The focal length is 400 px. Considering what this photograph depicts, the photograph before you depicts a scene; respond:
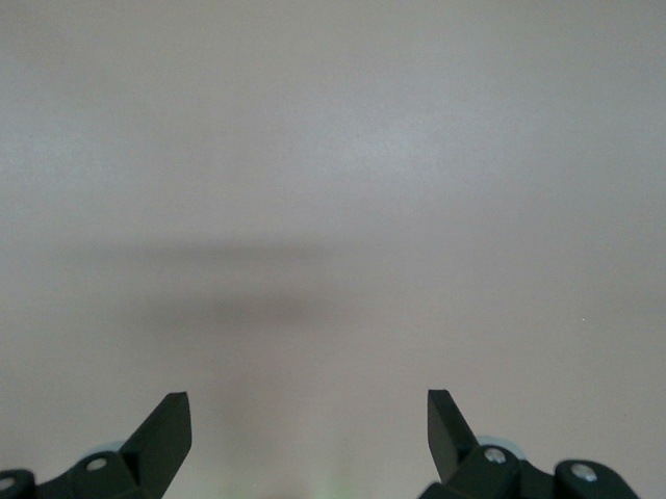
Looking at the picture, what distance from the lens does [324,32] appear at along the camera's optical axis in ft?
1.82

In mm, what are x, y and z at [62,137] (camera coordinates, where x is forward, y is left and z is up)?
(577, 395, 164)

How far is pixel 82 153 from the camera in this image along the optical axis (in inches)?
22.86

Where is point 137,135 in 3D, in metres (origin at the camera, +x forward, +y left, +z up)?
(0.577, 0.285, 0.167)

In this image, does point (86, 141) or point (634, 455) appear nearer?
point (86, 141)

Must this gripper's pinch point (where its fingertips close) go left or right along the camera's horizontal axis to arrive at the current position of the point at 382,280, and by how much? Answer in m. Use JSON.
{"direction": "right", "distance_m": 0.081}

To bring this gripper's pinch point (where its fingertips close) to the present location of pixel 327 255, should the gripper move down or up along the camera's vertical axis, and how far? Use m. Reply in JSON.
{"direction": "up", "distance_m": 0.054}

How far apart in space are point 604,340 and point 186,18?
0.78 m

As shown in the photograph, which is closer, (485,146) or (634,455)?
(485,146)

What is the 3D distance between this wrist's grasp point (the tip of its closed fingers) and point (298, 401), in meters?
0.51

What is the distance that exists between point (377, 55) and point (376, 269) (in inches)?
12.01

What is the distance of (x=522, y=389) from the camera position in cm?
63.6

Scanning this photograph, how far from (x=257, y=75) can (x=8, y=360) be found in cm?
58.6

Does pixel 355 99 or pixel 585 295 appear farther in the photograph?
pixel 585 295

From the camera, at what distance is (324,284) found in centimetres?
61.0

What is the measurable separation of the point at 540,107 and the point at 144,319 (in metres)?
0.67

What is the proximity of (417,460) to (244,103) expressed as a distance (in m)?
0.62

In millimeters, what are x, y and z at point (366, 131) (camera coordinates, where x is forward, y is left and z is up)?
(575, -45, 171)

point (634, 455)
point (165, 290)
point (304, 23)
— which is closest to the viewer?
point (304, 23)

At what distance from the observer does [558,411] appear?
0.64m

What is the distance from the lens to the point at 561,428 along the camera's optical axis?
646 mm

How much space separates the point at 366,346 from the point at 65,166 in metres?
0.52

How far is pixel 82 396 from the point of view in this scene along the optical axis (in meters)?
0.64

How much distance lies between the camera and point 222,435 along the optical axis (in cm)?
64.8

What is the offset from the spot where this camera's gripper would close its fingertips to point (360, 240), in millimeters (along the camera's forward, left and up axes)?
(436, -48, 75)

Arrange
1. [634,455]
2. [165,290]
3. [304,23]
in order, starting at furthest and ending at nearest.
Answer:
[634,455] → [165,290] → [304,23]

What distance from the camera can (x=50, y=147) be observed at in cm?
57.9
